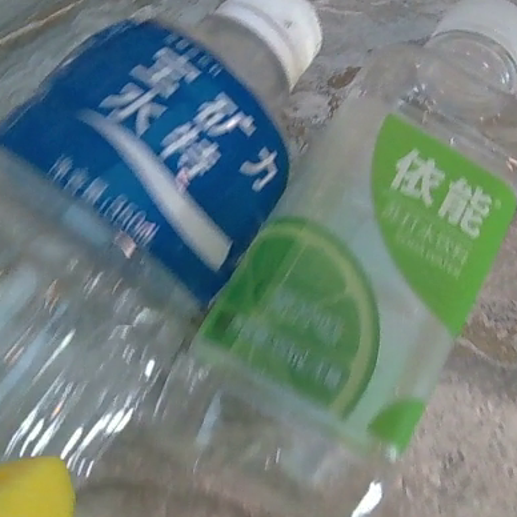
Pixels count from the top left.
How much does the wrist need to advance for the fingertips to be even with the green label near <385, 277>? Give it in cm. 4.2 centimeters
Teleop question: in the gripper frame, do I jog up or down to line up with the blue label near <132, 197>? up
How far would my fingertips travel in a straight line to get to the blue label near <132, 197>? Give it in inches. 2.8 inches
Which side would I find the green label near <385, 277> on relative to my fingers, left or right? right
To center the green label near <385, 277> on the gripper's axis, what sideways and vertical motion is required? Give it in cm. 1.5 centimeters right, 2.2 centimeters up
